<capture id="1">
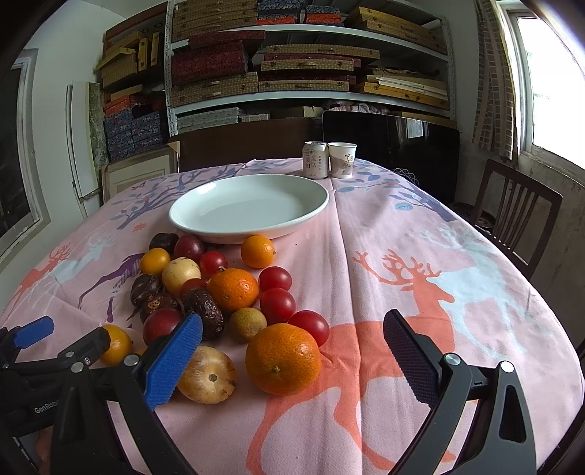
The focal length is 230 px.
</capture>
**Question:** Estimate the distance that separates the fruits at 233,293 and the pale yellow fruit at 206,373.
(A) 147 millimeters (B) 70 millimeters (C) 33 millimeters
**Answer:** (B) 70 millimeters

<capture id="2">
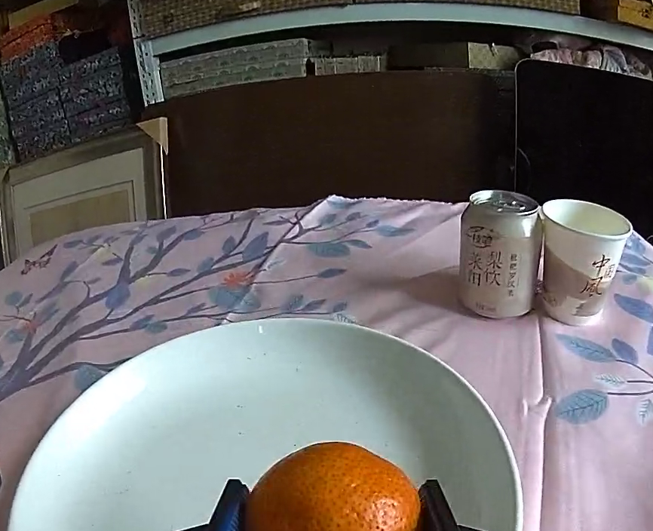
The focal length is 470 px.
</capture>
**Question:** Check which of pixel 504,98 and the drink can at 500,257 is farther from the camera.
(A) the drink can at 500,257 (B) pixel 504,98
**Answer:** (B) pixel 504,98

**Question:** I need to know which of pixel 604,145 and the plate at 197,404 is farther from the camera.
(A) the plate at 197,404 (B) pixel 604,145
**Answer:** (B) pixel 604,145

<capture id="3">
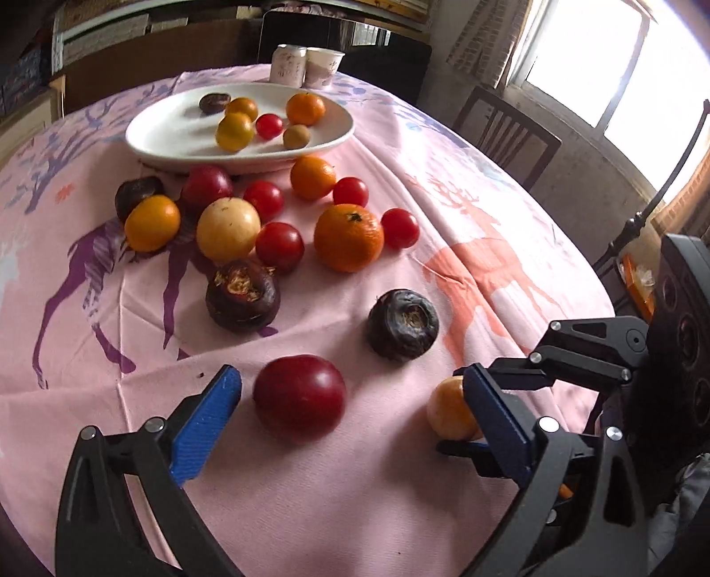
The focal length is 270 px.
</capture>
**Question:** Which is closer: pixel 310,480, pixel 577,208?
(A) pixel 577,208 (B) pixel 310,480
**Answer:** (B) pixel 310,480

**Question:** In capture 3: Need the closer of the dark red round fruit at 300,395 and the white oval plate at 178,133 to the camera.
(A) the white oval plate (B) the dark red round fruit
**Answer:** (B) the dark red round fruit

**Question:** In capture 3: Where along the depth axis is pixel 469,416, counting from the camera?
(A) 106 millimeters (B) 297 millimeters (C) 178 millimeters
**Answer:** (A) 106 millimeters

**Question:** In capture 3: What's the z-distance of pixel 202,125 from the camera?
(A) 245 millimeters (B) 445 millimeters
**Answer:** (A) 245 millimeters

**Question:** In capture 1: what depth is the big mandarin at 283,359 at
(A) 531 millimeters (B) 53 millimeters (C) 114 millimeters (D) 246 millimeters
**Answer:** (C) 114 millimeters

